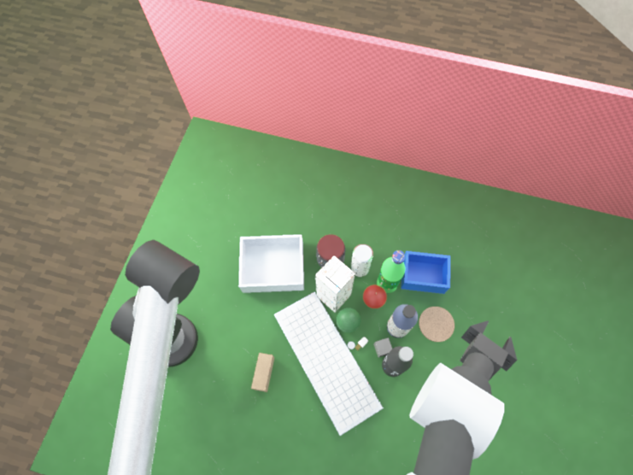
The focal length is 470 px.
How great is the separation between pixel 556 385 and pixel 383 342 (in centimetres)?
47.4

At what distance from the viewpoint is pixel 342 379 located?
123.0cm

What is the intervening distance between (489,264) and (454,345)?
0.265 m

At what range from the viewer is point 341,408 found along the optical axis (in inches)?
47.37

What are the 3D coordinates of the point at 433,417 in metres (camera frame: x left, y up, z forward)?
(-0.194, -0.298, 0.769)

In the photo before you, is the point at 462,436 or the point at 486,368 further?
the point at 486,368

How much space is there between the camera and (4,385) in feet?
6.808

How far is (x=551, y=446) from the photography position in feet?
3.853

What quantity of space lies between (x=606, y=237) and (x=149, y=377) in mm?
1314

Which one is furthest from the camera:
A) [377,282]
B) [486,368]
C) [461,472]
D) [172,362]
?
[377,282]

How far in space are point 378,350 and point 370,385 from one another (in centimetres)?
9.6

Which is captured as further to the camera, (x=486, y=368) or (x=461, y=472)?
(x=486, y=368)

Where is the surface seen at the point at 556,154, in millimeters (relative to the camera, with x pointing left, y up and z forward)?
(-641, 222, 1227)

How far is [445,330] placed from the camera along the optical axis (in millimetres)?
1285

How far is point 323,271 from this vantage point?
1142 mm

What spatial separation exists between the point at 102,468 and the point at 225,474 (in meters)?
0.307

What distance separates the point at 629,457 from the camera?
1161 mm

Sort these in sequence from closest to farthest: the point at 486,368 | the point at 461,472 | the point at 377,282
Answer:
the point at 461,472 < the point at 486,368 < the point at 377,282

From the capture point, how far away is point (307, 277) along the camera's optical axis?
1354 mm

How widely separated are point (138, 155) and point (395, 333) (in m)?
1.852

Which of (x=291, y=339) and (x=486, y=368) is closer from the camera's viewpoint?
(x=486, y=368)

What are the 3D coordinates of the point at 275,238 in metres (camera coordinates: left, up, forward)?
(0.118, -0.004, 1.341)

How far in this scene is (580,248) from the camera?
4.492ft
